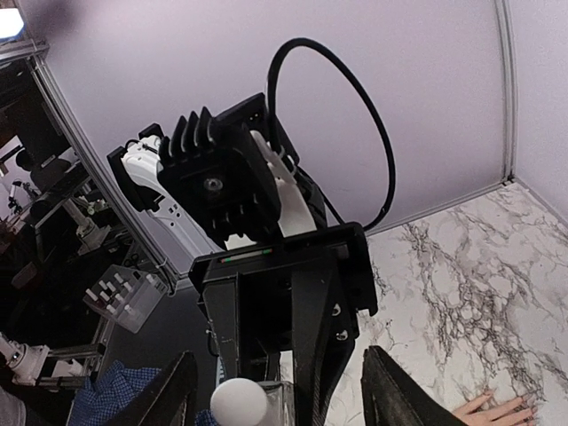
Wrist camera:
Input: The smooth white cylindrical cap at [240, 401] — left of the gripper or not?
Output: yes
